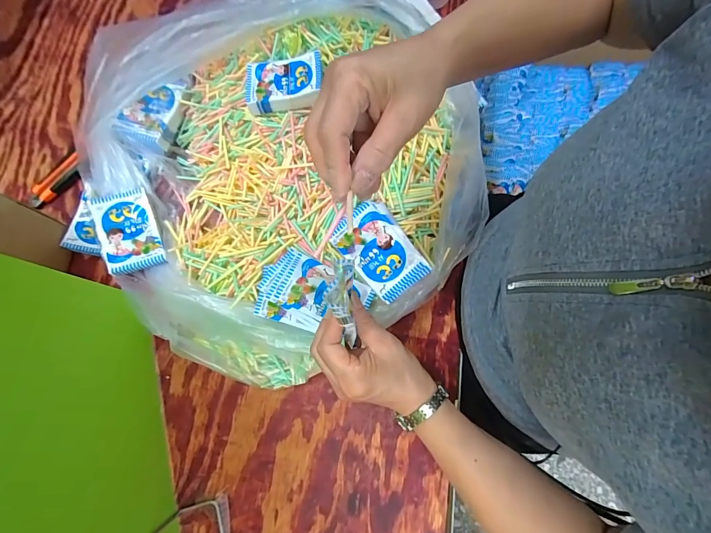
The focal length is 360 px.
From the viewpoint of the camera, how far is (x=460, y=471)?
0.309 m

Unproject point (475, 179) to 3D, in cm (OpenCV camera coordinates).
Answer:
(15.4, -11.3, 46.7)

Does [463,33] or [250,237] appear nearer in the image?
[463,33]

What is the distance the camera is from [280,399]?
468 millimetres

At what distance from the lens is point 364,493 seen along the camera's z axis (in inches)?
17.45

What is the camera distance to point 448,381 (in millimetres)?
470

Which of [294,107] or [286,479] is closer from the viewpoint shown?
[286,479]

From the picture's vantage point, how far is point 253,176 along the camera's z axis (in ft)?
1.657

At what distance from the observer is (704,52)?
0.189m

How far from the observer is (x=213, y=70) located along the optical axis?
0.577m

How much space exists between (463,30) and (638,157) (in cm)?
13.8

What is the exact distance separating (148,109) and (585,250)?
1.920 ft

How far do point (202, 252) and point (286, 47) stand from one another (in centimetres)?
32.7

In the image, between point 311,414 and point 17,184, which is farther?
point 17,184

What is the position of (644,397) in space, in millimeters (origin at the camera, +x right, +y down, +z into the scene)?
(149, 68, 187)

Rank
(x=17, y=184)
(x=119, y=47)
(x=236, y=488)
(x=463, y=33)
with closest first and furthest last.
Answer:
1. (x=463, y=33)
2. (x=236, y=488)
3. (x=119, y=47)
4. (x=17, y=184)

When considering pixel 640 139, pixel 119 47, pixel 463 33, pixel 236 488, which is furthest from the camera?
pixel 119 47

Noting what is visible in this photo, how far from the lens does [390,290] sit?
43.9 centimetres

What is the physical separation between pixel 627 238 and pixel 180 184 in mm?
536

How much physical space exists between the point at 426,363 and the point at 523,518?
20.8cm

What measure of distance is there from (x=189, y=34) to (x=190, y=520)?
2.077 feet

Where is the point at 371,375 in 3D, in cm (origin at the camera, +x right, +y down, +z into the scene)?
(1.3, 9.2, 30.5)

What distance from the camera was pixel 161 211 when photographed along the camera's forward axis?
1.736ft
